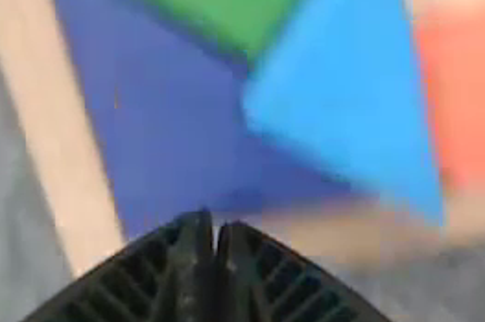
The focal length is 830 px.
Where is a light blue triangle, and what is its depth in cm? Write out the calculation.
Location: (338, 94)
Edge pixels: (250, 81), (415, 51)
Span in the image = √((415 - 250)² + (81 - 51)²) = 168 px
Real span ≈ 2.4 cm
Depth = focal length × real span / span in the image = 830 × 2.4 / 168 = 11.9 cm
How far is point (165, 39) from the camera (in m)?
0.119
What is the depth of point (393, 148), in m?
0.121
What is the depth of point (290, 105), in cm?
11.8
